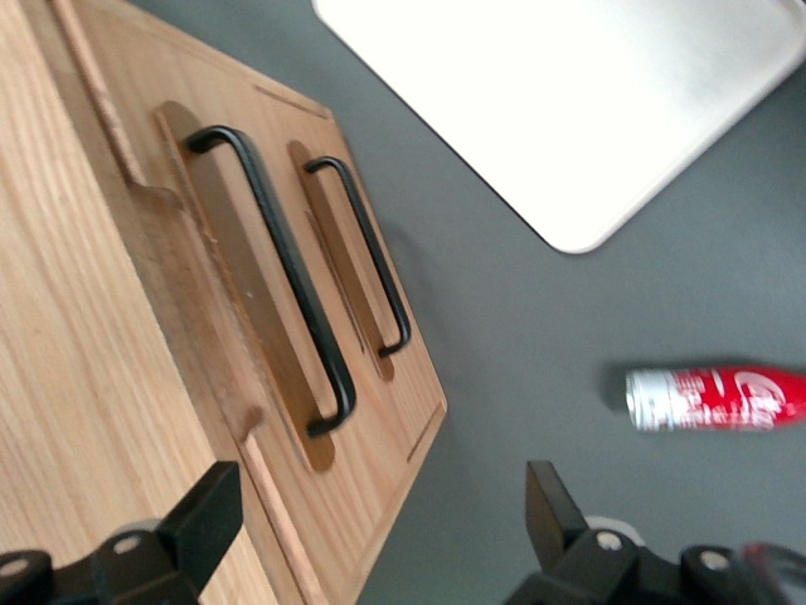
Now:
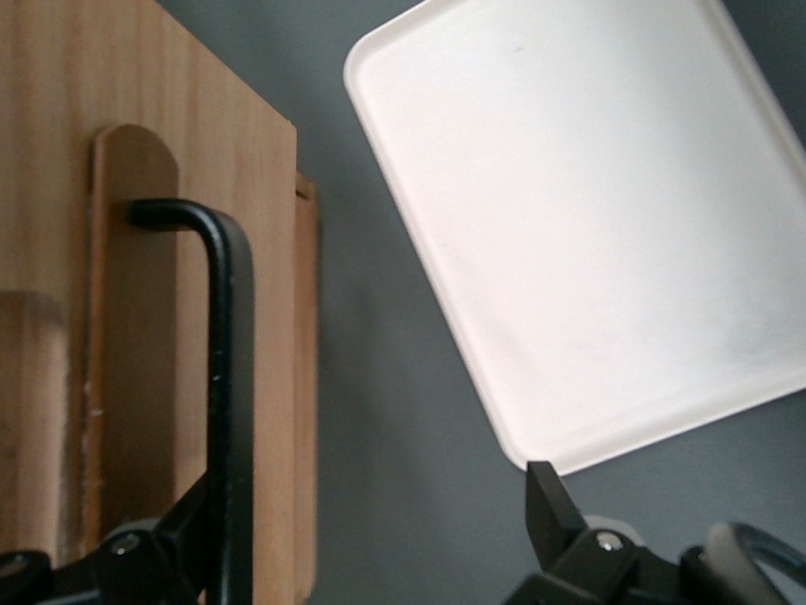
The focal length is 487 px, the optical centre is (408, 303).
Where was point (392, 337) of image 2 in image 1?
[434, 199]
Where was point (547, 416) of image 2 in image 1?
[574, 207]
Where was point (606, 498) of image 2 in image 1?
[641, 249]
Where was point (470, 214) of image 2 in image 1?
[457, 77]
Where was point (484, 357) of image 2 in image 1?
[510, 183]
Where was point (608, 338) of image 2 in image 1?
[600, 126]
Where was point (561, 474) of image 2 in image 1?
[601, 246]
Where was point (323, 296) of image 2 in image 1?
[370, 192]
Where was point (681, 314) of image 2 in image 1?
[651, 82]
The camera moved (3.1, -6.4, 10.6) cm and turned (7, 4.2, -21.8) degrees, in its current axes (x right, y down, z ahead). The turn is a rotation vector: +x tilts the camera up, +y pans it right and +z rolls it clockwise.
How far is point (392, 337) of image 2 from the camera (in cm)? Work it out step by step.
In image 1: (434, 199)
Lens distortion: small
With the camera's turn undone = (434, 199) rotated by (-7, -4.2, 21.8) degrees = (424, 269)
Shift in y = 269 - 337 = -68 px
Pixels from centre = 269 - 303 = -34 px
Depth = (focal length * move down - pixels from centre * move ahead) / shift = (487 * (-6.4) - (-34) * 10.6) / (-68) = (-3116.8 - (-360.4)) / (-68) = -2756.4 / (-68) = 40.5 cm
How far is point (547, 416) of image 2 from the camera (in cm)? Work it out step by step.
In image 1: (574, 207)
Lens distortion: small
With the camera's turn undone = (574, 207) rotated by (-7, -4.2, 21.8) degrees = (546, 327)
Shift in y = 327 - 416 = -89 px
Pixels from centre = 327 - 303 = 24 px
Depth = (focal length * move down - pixels from centre * move ahead) / shift = (487 * (-6.4) - 24 * 10.6) / (-89) = (-3116.8 - 254.4) / (-89) = -3371.2 / (-89) = 37.9 cm
